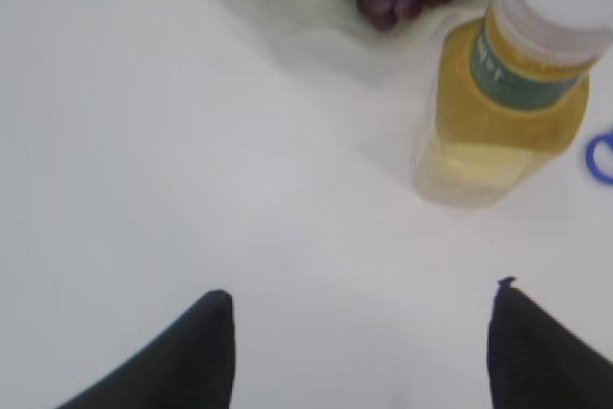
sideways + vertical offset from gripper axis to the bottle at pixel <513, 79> The gripper should go 5.0 centimetres right and 4.0 centimetres up.
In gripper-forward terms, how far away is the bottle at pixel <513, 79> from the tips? 8.0 centimetres from the fingertips.
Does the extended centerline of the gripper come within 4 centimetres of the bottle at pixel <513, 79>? no
